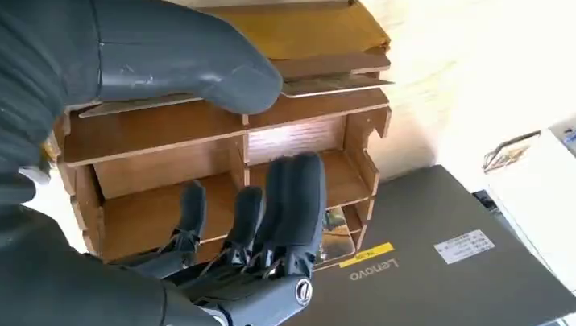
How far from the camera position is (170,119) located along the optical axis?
21.5 cm

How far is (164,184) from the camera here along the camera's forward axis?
0.277 m

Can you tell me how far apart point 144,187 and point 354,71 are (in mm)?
180

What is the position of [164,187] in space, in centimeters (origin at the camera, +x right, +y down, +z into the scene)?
(-9.9, 2.0, 27.7)

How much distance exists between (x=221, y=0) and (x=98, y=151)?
0.538 ft

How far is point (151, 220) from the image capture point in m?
0.257

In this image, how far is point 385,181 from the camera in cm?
57.9

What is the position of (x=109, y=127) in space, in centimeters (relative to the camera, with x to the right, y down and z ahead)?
(-10.7, -2.1, 20.4)

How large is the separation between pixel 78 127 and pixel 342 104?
0.166 m

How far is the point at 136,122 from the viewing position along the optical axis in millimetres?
210

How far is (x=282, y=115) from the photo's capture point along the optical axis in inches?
8.90

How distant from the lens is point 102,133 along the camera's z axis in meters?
0.201

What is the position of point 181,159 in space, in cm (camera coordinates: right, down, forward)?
(-8.2, -0.2, 26.6)

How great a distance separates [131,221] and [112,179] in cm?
3.5

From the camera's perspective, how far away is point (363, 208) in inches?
11.89

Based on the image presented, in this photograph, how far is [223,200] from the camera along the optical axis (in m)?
0.274
